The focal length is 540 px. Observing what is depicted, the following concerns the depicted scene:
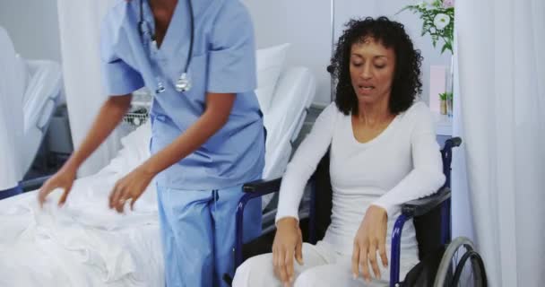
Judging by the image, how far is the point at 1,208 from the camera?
5.87 ft

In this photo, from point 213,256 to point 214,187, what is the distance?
187 millimetres

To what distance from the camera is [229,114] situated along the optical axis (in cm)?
121

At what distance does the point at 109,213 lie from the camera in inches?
69.3

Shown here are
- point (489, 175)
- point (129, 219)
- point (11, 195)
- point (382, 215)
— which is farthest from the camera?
point (11, 195)

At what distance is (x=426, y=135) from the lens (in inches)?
52.0

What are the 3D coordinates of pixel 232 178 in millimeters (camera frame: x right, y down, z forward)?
(-101, 90, 1364)

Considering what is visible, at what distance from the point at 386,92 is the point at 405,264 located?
0.44m

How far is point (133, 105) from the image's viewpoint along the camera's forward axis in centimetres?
250

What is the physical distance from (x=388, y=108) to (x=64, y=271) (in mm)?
950

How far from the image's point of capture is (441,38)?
7.14 ft

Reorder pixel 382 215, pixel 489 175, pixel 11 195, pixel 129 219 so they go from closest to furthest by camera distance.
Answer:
1. pixel 382 215
2. pixel 489 175
3. pixel 129 219
4. pixel 11 195

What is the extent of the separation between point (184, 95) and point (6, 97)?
1.36 meters

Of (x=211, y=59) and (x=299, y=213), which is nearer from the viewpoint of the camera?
(x=211, y=59)

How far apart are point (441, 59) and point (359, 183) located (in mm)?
1070

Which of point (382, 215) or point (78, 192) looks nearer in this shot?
point (382, 215)

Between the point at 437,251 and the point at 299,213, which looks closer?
the point at 437,251

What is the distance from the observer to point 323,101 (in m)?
2.54

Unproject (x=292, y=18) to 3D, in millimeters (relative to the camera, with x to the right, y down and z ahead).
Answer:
(96, -593, 2557)

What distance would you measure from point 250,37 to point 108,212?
34.2 inches

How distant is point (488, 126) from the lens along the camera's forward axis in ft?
4.46

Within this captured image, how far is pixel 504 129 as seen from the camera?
1.34 m

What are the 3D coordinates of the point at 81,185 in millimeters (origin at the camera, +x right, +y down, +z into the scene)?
(-740, 161, 2086)
